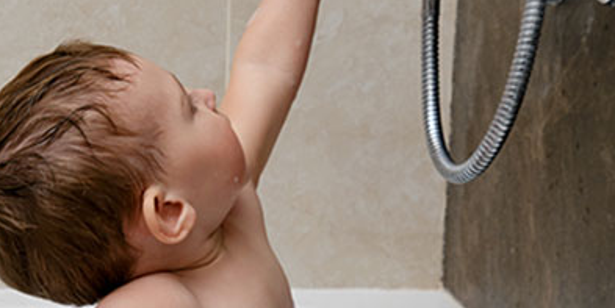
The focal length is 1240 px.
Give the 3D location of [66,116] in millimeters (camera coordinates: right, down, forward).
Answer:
(-158, -25, 807)

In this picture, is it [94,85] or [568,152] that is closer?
[94,85]

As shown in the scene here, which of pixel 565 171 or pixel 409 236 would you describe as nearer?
pixel 565 171

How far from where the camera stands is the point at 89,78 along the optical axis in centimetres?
83

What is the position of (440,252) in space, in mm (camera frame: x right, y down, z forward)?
(157, 117, 1485)

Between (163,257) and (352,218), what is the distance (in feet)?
1.96

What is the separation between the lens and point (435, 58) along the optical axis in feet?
3.67

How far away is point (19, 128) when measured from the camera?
81cm

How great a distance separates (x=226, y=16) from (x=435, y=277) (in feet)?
1.30

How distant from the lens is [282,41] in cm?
109

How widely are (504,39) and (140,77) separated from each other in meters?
0.52

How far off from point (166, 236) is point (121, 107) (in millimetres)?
96

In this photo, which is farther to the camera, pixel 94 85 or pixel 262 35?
pixel 262 35

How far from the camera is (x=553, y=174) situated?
1129 millimetres

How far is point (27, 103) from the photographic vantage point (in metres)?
0.81

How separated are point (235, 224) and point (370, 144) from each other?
49 cm

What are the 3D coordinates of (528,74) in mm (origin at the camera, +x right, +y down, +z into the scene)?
(163, -59, 937)

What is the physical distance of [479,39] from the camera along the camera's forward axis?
4.40 ft

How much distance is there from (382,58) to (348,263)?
0.24 meters

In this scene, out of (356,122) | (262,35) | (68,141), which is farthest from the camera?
(356,122)

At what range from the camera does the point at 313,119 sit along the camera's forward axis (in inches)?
56.2

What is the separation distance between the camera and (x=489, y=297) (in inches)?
52.2

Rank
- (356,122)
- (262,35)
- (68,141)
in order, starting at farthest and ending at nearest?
(356,122)
(262,35)
(68,141)
